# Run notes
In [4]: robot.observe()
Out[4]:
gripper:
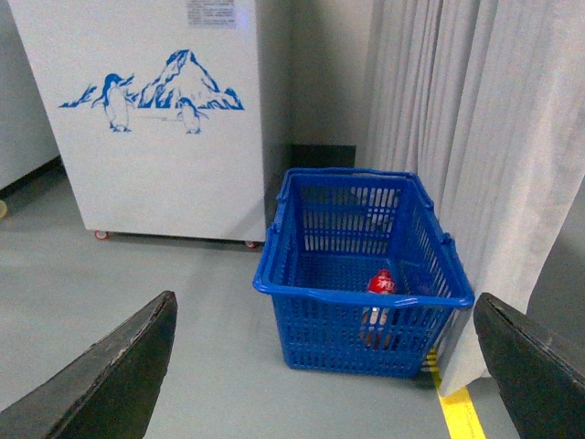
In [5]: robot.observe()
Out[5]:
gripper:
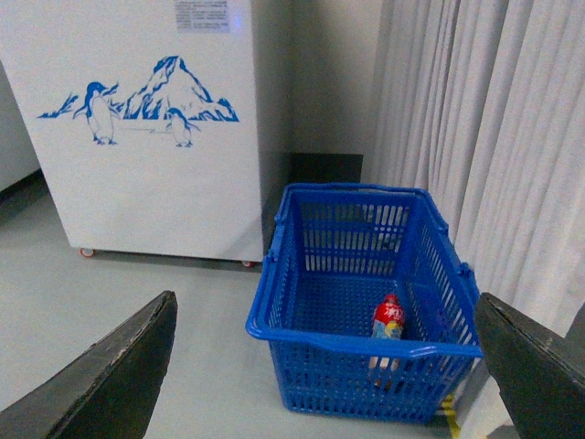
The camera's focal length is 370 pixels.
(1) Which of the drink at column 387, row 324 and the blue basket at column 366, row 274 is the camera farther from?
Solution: the blue basket
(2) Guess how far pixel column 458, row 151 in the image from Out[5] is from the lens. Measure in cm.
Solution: approximately 57.1 cm
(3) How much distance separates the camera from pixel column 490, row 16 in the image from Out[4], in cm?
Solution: approximately 45.6 cm
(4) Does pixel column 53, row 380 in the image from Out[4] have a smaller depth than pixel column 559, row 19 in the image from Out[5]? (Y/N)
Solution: Y
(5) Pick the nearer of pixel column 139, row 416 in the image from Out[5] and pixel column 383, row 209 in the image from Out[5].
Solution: pixel column 139, row 416 in the image from Out[5]
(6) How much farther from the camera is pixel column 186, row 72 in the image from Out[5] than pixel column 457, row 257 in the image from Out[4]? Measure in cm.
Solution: 10.1 cm
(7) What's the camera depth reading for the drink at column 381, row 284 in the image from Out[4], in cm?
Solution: approximately 78.4 cm
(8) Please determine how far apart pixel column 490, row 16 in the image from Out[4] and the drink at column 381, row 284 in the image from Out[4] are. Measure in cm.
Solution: approximately 51.5 cm
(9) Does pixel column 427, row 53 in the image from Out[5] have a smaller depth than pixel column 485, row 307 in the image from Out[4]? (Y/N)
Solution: N
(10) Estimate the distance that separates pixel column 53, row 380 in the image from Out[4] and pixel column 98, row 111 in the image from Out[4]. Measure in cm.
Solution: approximately 87.3 cm
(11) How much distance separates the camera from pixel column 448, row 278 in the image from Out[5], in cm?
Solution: approximately 50.7 cm
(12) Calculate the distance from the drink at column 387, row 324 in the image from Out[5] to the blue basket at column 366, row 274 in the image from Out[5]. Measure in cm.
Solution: approximately 19.2 cm
